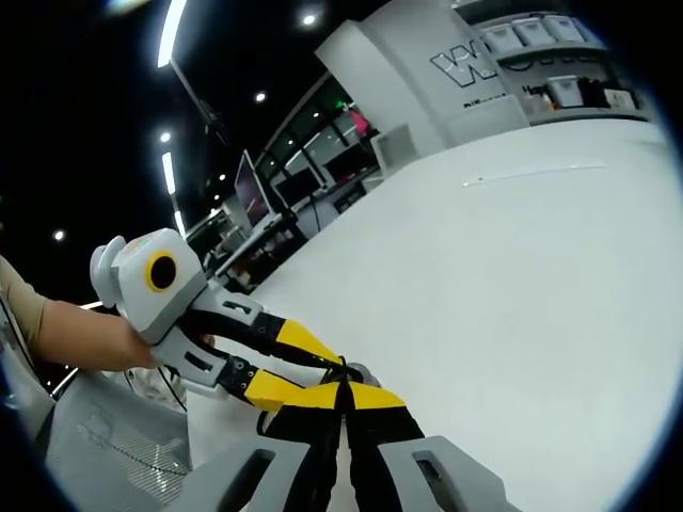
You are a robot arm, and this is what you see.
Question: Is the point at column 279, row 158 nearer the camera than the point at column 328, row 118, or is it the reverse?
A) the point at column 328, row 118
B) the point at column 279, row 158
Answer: A

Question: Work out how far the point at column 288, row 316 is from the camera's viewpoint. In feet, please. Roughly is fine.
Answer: 1 foot.

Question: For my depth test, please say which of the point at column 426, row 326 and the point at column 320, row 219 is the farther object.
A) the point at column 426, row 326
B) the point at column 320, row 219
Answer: B

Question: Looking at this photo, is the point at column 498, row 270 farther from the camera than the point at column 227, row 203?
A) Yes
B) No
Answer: B

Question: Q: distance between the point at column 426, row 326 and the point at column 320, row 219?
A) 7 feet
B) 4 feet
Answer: A

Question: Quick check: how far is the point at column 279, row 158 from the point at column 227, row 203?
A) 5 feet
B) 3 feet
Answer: A

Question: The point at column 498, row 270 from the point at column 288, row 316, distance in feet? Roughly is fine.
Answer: 1 foot.

